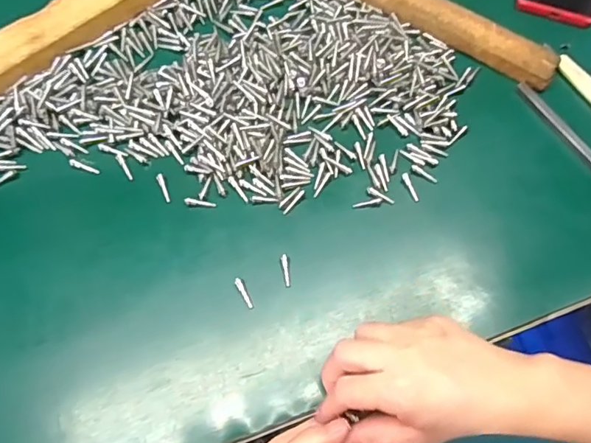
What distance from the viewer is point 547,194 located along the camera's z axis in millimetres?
426

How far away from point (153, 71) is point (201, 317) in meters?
0.218

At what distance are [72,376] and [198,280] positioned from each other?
0.108 metres

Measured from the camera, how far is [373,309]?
389 mm

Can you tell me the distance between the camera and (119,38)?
472mm

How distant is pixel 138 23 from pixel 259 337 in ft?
0.992

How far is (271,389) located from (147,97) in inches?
10.13

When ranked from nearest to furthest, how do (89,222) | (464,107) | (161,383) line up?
1. (161,383)
2. (89,222)
3. (464,107)

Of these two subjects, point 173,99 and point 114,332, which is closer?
point 114,332

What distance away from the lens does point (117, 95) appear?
44.1 cm

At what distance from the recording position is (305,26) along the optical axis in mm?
475

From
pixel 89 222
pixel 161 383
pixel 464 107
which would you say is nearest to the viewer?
pixel 161 383

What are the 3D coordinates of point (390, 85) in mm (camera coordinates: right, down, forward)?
(84, -119, 456)

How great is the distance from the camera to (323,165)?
43.0cm

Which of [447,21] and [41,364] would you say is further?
[447,21]

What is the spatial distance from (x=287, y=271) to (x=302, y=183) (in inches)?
2.95

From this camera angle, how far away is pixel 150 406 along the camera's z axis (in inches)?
14.26

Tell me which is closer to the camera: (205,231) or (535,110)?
(205,231)

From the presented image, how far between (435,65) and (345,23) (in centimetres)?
9.0

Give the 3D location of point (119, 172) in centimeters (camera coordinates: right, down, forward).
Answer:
(-14.2, -3.9, 42.6)

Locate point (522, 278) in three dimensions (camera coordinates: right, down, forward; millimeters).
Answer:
(178, 45, 400)

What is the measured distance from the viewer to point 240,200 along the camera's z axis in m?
0.419

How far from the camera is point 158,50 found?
1.543 feet
